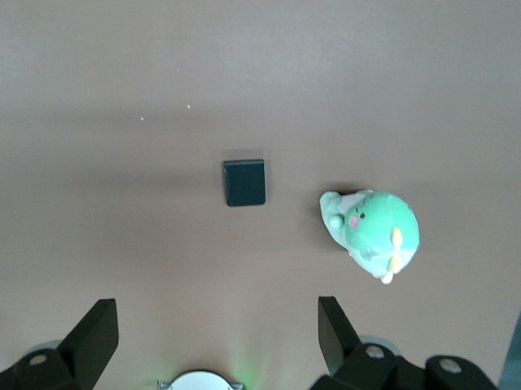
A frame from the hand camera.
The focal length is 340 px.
With respect to the gripper tips, the lateral displacement of the plush dinosaur is twenty centimetres right.
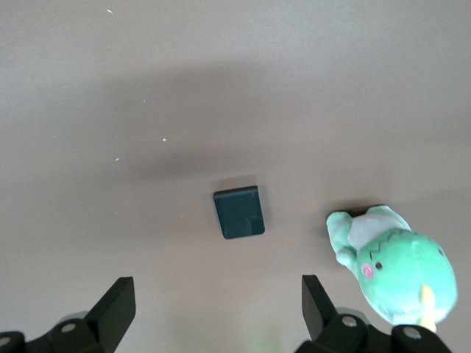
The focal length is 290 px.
With respect to the gripper tips, the lateral displacement of the plush dinosaur is nineteen centimetres right.
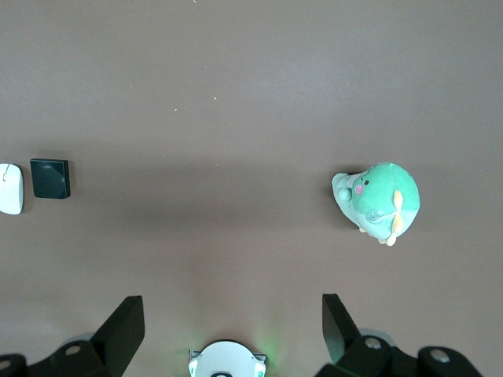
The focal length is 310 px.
With respect to the gripper tips, the lateral displacement of the plush dinosaur is twenty centimetres right.
